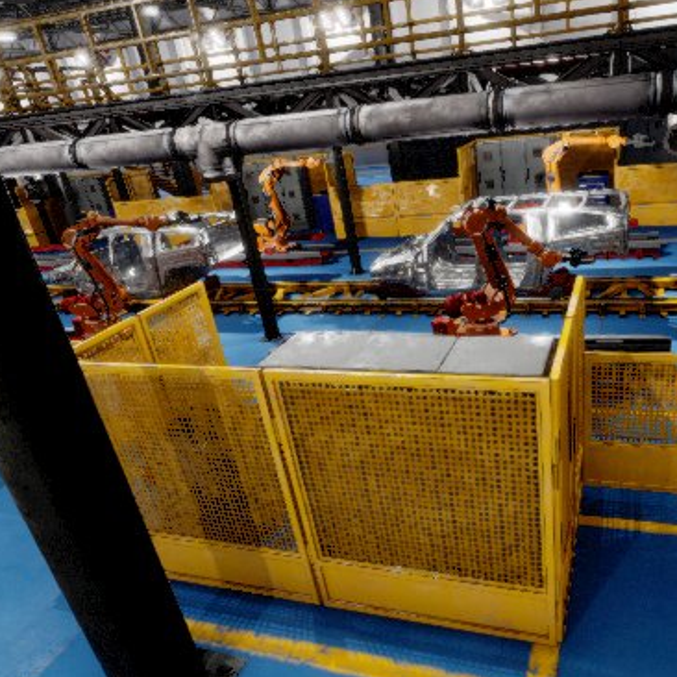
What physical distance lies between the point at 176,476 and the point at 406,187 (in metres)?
13.2

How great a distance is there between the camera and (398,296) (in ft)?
37.6

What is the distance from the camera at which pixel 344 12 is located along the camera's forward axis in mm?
30795

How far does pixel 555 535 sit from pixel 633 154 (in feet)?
61.9

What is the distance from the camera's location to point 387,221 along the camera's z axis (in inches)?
686

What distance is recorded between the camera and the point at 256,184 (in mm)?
20339

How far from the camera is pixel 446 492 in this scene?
401 centimetres

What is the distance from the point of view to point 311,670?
4459 mm

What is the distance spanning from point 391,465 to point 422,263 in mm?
7794

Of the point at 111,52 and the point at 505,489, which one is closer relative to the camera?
the point at 505,489

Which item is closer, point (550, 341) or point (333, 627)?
point (550, 341)

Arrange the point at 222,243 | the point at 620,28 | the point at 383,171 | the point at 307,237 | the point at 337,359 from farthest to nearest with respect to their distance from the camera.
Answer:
the point at 383,171, the point at 307,237, the point at 222,243, the point at 620,28, the point at 337,359

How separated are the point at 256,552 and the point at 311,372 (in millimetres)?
1966

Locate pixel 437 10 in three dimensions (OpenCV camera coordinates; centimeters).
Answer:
(505, -1593, 2950)

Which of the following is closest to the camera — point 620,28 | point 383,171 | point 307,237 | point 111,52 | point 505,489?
point 505,489

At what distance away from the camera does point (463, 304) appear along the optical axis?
26.0ft

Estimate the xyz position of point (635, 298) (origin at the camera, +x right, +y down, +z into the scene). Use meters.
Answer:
(5.03, -0.66, 9.38)

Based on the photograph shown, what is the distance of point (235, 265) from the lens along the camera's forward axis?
1672cm

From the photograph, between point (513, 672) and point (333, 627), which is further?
point (333, 627)

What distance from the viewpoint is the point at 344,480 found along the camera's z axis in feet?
14.3

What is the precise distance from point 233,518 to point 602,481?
11.7 ft

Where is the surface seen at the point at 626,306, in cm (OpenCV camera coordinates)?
(494, -55, 954)

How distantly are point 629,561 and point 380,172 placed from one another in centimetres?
2862
